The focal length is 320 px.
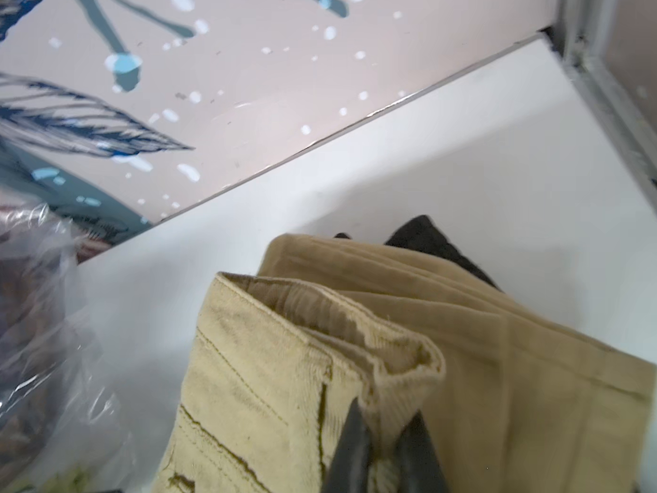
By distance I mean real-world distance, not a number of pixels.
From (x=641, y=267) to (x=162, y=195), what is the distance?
523 millimetres

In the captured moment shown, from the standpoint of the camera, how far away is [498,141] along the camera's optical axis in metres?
0.257

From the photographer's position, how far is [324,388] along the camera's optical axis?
109 millimetres

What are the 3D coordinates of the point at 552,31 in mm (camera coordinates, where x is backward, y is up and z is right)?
(-281, 203, 226)

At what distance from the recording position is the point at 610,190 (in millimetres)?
201

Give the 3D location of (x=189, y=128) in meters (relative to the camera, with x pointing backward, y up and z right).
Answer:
(-0.394, 0.128, -0.156)

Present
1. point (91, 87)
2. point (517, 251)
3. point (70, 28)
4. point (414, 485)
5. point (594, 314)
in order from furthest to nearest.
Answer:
point (91, 87)
point (70, 28)
point (517, 251)
point (594, 314)
point (414, 485)

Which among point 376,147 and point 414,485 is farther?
point 376,147

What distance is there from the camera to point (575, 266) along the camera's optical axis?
201 millimetres

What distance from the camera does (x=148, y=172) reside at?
1.456 feet

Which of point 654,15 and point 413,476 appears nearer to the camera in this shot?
point 413,476

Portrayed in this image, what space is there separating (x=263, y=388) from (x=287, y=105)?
0.307 metres

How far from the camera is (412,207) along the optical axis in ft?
0.922

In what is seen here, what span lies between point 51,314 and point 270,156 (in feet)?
0.908

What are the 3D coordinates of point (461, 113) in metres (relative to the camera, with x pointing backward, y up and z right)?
(-0.284, 0.119, 0.128)

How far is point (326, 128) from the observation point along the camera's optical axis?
384 millimetres

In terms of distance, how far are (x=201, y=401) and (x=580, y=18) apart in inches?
15.90

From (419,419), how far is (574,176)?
232 millimetres

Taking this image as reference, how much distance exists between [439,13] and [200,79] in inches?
9.79

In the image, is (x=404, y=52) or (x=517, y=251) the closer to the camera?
(x=517, y=251)

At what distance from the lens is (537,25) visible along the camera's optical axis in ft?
0.938

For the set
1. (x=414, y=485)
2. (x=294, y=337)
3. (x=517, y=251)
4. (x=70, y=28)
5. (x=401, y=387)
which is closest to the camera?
(x=414, y=485)

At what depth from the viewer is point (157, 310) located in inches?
16.09
